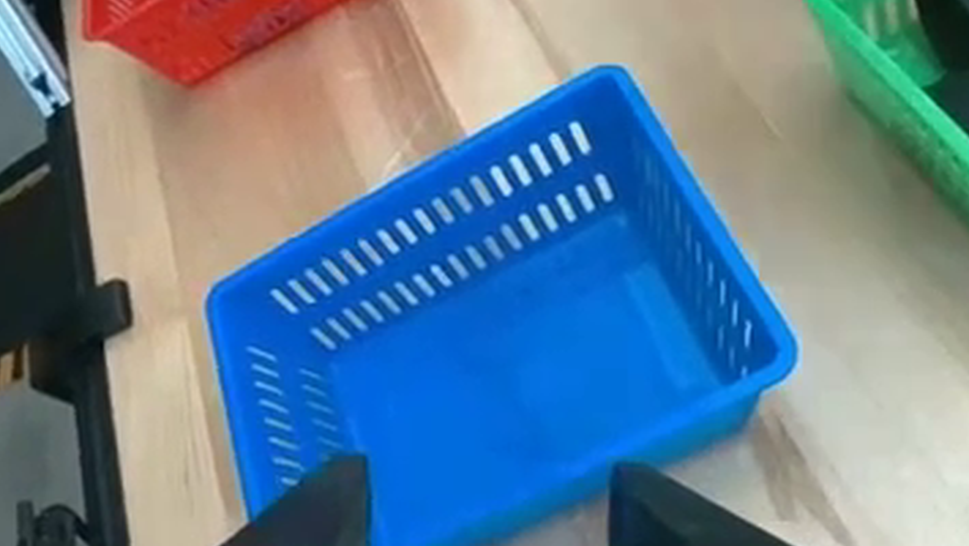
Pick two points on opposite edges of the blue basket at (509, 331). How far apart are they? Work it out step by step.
Real size ~ 15.2 cm
Edge pixels: (243, 486), (718, 218)
Size in the image = sqrt((718 - 243)**2 + (486 - 218)**2) = 545 px
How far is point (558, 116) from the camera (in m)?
0.269
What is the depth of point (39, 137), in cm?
194.3
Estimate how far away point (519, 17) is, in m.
0.365
